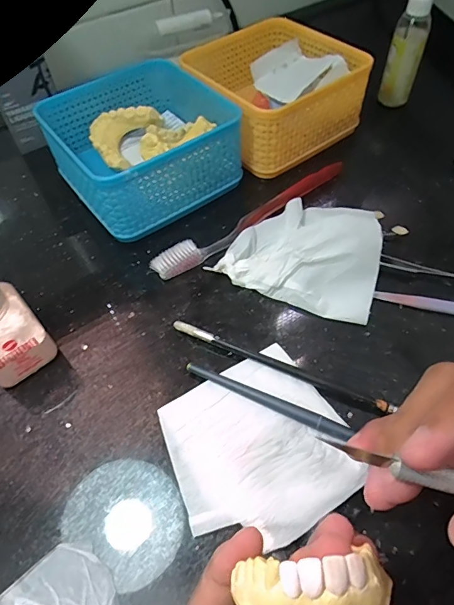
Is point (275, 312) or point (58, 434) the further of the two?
point (275, 312)

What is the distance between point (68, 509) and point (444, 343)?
244 millimetres

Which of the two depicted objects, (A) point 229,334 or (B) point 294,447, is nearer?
(B) point 294,447

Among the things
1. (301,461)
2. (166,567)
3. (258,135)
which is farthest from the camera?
(258,135)

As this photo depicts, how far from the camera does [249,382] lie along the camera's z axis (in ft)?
0.83

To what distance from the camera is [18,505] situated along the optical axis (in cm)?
22.3

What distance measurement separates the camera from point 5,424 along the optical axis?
248 mm

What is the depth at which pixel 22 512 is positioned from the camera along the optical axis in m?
0.22

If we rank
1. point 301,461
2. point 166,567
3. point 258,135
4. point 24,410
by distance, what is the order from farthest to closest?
point 258,135
point 24,410
point 301,461
point 166,567

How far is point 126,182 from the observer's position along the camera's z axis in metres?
0.28

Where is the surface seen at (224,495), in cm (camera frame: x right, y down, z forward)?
(-0.1, 10.1, 21.7)

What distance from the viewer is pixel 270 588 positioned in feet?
0.42

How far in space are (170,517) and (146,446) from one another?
40mm

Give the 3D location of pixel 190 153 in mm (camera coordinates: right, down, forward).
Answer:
(-27, -110, 307)

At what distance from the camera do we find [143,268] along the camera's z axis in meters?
0.31

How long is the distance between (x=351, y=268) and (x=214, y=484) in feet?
0.52

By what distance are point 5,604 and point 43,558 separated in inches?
0.90

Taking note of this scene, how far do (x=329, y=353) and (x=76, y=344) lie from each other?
0.17 m

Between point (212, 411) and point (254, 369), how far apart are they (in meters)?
0.04

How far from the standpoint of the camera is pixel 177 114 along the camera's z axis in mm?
397

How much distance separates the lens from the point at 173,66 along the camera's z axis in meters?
0.36

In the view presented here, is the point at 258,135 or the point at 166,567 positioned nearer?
the point at 166,567

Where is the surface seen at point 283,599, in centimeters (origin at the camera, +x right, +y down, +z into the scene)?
(1.7, 9.1, 12.7)
